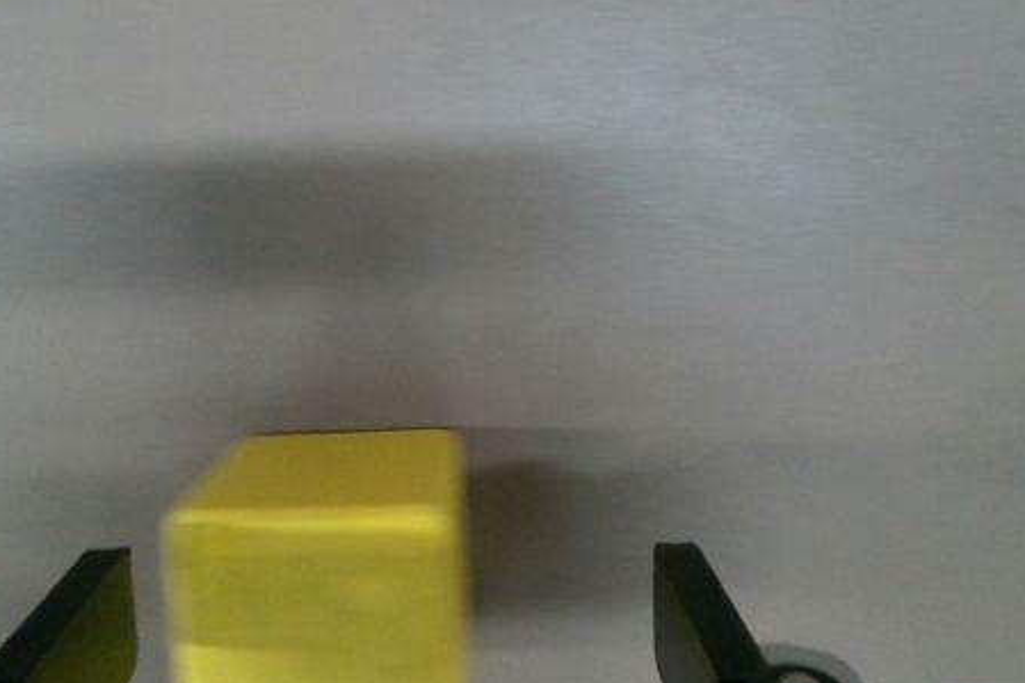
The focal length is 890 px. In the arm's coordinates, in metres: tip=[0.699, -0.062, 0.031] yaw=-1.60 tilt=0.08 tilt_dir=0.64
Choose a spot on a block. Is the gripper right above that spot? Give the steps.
Block: pixel (323, 601)
Going straight down, the gripper lands at: (395, 562)
Gap right in the image ≈ -0.011 m
Gap up in the image ≈ -0.002 m
Image right, in the arm's axes = (cos(yaw), sin(yaw)) = (cos(-1.60), sin(-1.60)) = (-0.029, -1.000)
Image up, in the arm's axes = (-sin(yaw), cos(yaw)) = (1.000, -0.029)
Move = gap right * image right + gap up * image up = -0.011 * (-0.029, -1.000) + (-0.002) * (1.000, -0.029) = (-0.002, 0.011) m
Target = tip + move = (0.699, -0.062) + (-0.002, 0.011) = (0.697, -0.051) m
Length of the move = sqrt((-0.002)^2 + 0.011^2) = 0.011 m
Lined up (within 0.02 m)? 0.011 < 0.02, so yes
